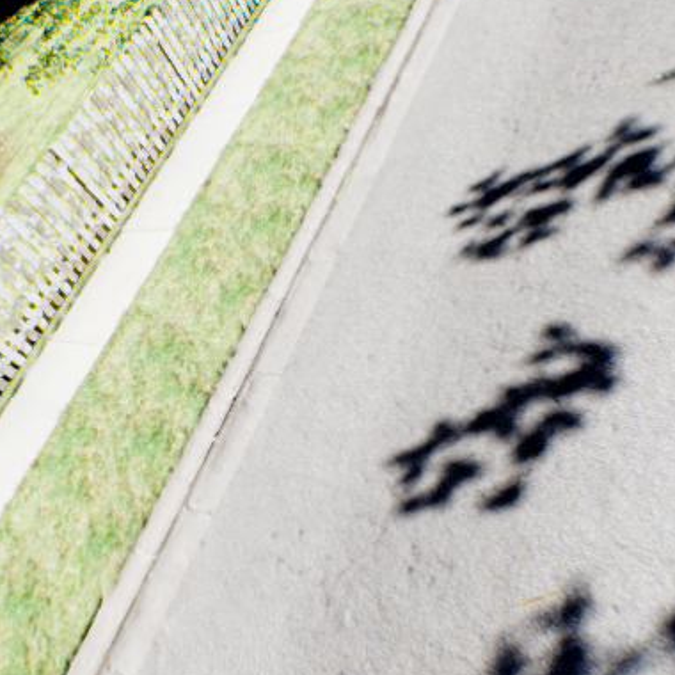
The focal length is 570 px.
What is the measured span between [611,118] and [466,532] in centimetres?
364

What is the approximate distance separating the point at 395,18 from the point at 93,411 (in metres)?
5.97

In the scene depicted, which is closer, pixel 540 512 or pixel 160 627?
pixel 540 512

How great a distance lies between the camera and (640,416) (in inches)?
141

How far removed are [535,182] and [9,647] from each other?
582 centimetres

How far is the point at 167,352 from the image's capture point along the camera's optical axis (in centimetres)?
561

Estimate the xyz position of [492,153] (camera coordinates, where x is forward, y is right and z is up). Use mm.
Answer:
(5546, 1329, 1595)

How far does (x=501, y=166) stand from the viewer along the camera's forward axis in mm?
5400

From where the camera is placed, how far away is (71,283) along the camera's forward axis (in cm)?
757

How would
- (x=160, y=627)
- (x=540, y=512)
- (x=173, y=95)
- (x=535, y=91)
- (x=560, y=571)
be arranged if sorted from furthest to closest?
(x=173, y=95)
(x=535, y=91)
(x=160, y=627)
(x=540, y=512)
(x=560, y=571)

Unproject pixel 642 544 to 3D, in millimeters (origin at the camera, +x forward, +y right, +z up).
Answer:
(3164, 1580, -1111)

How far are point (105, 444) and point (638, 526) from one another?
4.29 meters

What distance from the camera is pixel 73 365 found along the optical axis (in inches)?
244

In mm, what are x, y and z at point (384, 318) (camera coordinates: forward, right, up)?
(4865, 359, 129)

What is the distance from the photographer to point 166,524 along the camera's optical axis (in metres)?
4.37

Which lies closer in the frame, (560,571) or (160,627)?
(560,571)

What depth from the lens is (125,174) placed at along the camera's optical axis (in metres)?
8.02

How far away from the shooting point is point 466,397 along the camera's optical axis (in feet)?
13.5

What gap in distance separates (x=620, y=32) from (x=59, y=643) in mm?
7084

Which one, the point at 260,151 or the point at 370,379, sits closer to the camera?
the point at 370,379

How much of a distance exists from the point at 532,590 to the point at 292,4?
363 inches

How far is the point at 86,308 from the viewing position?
6820 millimetres

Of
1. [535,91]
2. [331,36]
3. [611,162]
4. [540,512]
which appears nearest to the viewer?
[540,512]
